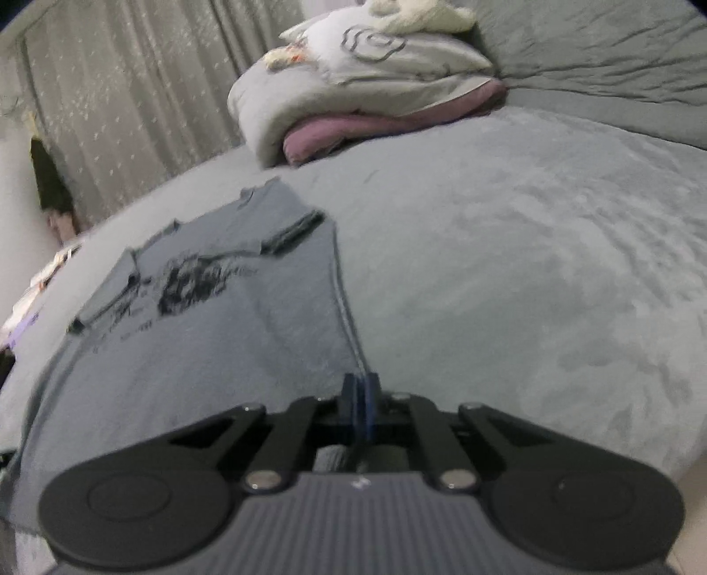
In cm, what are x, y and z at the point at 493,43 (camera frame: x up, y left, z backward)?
(62.1, -31.5, -54.8)

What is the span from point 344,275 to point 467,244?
3.90 inches

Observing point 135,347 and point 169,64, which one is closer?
point 135,347

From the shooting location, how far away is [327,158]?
589 mm

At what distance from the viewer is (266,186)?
53.1cm

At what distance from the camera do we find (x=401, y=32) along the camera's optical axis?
538 millimetres

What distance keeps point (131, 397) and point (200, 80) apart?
2579 millimetres

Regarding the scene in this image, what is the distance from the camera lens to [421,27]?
1.763 feet

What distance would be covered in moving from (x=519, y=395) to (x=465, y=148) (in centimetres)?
40.1

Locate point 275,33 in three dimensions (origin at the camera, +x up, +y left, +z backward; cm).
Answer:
(205.9, 64.7, -180.2)

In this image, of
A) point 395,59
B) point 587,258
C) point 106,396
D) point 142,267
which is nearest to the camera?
point 587,258

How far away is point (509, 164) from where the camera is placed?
348 millimetres

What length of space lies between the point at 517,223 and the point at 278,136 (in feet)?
1.861

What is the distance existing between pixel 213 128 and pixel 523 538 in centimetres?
270.7

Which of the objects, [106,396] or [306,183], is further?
[306,183]

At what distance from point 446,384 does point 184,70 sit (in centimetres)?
273.3

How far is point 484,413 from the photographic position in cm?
8.3

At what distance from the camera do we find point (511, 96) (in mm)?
578

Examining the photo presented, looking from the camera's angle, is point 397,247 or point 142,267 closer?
point 397,247

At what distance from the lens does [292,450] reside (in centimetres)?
6.6

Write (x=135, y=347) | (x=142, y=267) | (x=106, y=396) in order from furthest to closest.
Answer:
1. (x=142, y=267)
2. (x=135, y=347)
3. (x=106, y=396)

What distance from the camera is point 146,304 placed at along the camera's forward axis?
33.6cm

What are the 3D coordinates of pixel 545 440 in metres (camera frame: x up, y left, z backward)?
(-0.032, -0.044, -0.065)
